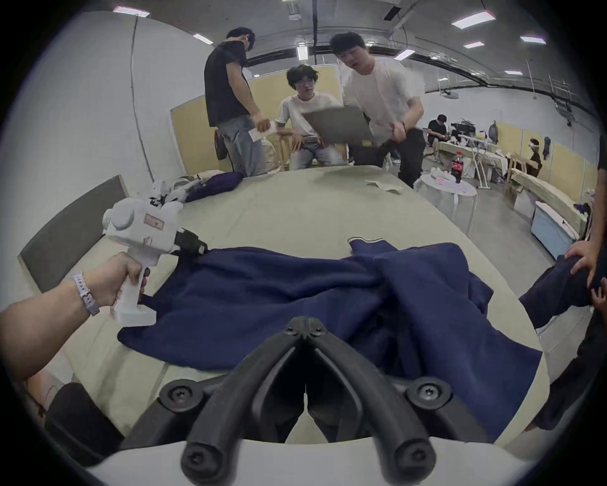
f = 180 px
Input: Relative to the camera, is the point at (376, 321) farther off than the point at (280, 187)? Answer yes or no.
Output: No.
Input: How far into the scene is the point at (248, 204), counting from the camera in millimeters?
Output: 600 mm.
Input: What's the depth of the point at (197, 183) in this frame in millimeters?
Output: 890 mm.
